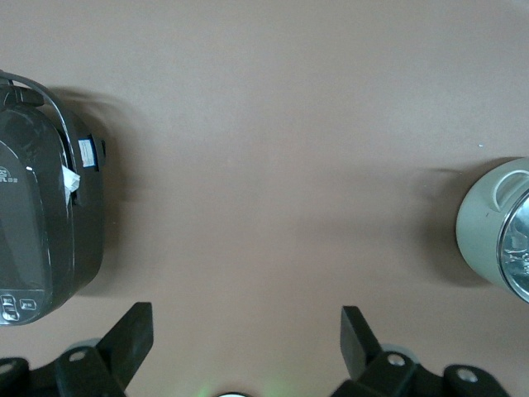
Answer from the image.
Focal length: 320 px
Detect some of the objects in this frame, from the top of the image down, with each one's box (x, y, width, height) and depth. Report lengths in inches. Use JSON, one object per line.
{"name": "black rice cooker", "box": [0, 71, 105, 255], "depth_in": 18.0}
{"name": "light green electric pot", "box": [456, 158, 73, 145], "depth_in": 20.0}

